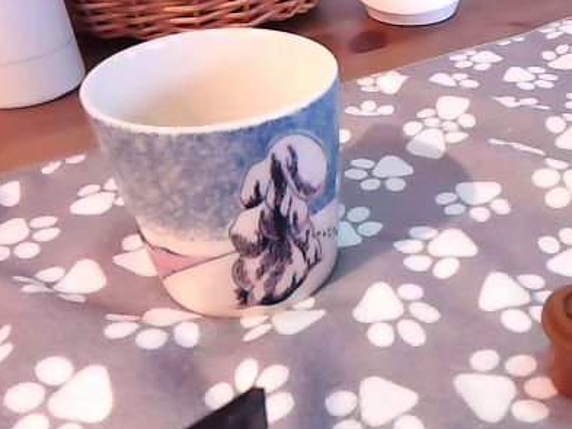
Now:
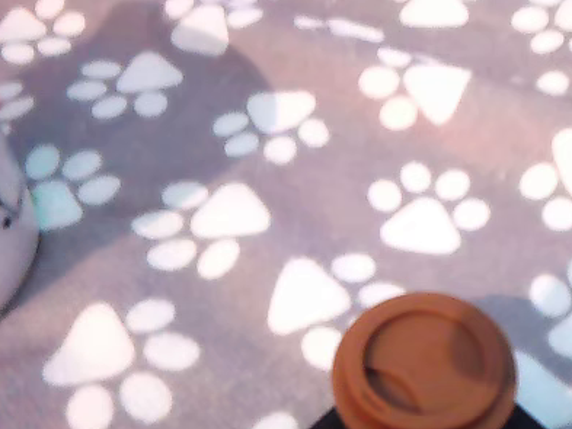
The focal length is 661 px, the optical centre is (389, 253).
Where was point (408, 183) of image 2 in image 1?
[564, 239]
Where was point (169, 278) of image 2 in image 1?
[417, 274]
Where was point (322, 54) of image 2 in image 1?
[507, 160]
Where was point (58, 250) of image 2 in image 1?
[350, 257]
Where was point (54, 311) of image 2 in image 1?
[353, 286]
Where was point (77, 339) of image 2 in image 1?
[368, 301]
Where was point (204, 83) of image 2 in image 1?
[427, 174]
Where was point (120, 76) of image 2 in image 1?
[374, 167]
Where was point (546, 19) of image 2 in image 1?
out of view
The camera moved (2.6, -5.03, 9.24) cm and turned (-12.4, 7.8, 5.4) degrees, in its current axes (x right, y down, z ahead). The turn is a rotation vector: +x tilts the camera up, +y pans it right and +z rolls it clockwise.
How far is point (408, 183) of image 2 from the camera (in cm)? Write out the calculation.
In image 1: (564, 239)
Lens distortion: small
Corrected for the turn = (564, 239) rotated by (12.4, -7.8, -5.4) degrees = (465, 83)
Parallax in y = 83 - 183 = -100 px
Pixels from centre = 83 - 253 = -170 px
Depth = (focal length · move down - pixels from centre · move ahead) / parallax = (661 · (-5.03) - (-170) · 9.24) / (-100) = (-3324.83 - (-1570.8)) / (-100) = -1754.03 / (-100) = 17.5 cm
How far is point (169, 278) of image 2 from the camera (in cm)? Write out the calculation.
In image 1: (417, 274)
Lens distortion: small
Corrected for the turn = (417, 274) rotated by (12.4, -7.8, -5.4) degrees = (321, 131)
Parallax in x = 321 - 169 = 152 px
Pixels from centre = 321 - 389 = -68 px
Depth = (focal length · move right - pixels from centre · move ahead) / parallax = (661 · 2.6 - (-68) · 9.24) / 152 = (1718.6 - (-628.32)) / 152 = 2346.92 / 152 = 15.4 cm
